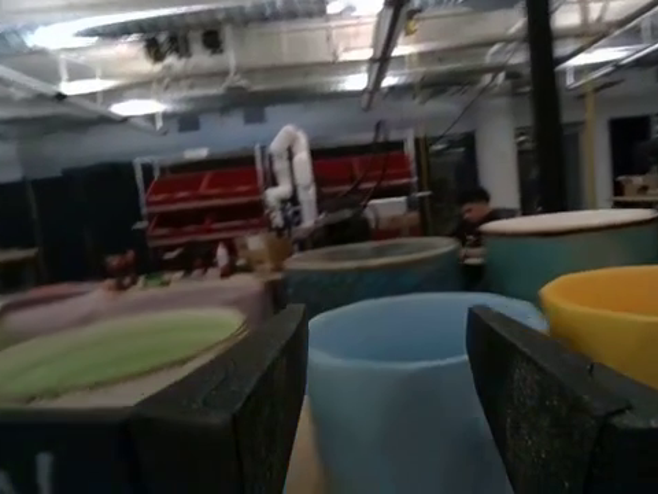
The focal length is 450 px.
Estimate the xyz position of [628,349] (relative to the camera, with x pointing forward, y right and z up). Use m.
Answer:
(0.135, 0.096, -0.033)

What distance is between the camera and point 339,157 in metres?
4.877

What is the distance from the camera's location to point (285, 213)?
3.244 metres

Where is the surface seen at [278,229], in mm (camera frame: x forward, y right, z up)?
(3289, -362, 125)

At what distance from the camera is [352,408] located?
127mm

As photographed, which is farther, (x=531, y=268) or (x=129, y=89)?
(x=129, y=89)

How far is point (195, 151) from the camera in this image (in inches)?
197.40

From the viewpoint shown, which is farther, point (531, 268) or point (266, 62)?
point (266, 62)

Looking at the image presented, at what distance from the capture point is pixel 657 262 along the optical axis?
0.693ft

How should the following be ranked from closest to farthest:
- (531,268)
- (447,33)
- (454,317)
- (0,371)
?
(0,371) → (454,317) → (531,268) → (447,33)

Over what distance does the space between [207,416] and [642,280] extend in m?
0.209

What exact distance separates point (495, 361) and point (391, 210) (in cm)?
302.6

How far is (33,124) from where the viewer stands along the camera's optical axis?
4.726 meters

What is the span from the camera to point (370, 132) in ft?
16.606

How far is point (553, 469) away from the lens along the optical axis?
6.9 centimetres

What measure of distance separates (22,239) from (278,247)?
2893 mm

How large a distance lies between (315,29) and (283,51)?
1.305 ft
